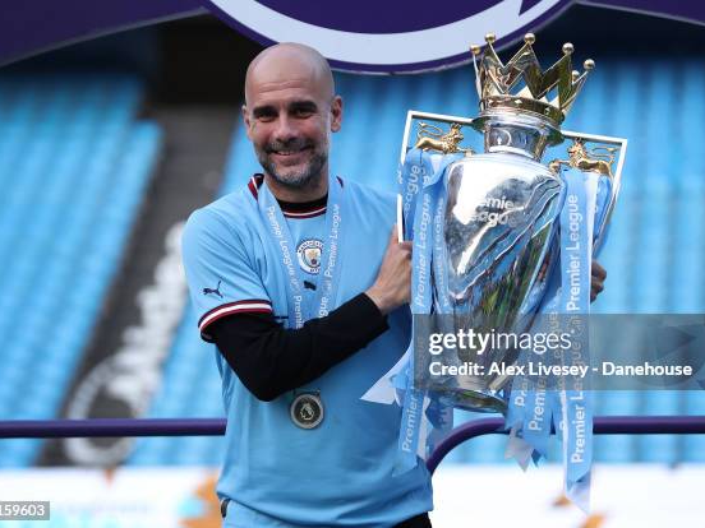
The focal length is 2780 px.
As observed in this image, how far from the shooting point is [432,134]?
4.31 metres

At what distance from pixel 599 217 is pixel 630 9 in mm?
1730

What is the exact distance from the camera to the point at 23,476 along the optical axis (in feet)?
44.7

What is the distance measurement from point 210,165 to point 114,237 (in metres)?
0.77

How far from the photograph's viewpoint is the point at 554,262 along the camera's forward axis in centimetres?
418

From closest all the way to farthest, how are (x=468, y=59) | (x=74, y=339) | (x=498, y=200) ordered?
(x=498, y=200) → (x=468, y=59) → (x=74, y=339)

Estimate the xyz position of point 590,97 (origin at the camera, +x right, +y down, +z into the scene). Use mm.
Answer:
(1398, -978, 16348)

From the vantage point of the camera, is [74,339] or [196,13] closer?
[196,13]

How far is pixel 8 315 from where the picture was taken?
15.9 meters

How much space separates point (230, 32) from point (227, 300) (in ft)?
41.5

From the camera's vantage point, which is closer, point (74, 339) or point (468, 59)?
point (468, 59)

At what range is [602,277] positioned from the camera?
4322 mm

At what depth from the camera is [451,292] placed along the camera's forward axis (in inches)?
163

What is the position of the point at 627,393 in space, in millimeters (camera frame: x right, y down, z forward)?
(1360, 640, 13762)

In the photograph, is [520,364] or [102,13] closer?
[520,364]

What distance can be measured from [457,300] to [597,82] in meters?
12.5

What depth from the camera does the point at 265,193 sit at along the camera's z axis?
4.44 metres

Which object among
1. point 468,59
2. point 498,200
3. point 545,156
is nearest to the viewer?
point 498,200

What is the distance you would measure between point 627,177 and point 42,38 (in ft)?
32.0

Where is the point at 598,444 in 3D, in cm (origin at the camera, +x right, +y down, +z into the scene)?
(120, 88, 1361)

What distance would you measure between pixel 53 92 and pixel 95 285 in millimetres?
2270

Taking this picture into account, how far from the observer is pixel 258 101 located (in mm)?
4281

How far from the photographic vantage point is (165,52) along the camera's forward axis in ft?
56.3
